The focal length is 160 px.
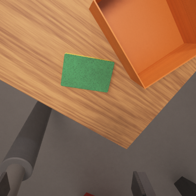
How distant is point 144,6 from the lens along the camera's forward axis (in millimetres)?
341

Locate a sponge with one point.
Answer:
(86, 72)

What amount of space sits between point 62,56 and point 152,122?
1114 mm

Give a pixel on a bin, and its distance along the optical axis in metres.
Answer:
(152, 34), 0.365 metres

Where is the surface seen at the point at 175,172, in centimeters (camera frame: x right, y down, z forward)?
(72.4, 69.7, 153.7)

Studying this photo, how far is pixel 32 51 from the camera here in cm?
34.1

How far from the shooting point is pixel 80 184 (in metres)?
1.44

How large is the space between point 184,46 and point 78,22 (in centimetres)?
24.4

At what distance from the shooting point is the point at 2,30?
317mm

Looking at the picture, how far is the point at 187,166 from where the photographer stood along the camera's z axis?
1.53 meters

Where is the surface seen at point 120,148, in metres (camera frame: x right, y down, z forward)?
(0.189, 0.424, 1.348)

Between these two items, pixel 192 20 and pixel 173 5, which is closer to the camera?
pixel 192 20

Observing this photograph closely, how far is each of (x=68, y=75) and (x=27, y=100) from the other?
0.86 metres

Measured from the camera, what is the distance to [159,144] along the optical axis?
139.2 cm

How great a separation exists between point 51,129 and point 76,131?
197 mm

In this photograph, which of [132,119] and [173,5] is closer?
[173,5]

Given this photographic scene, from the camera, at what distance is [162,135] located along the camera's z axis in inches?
53.51

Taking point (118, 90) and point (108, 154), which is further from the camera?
point (108, 154)

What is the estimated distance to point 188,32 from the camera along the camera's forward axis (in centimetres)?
34.4
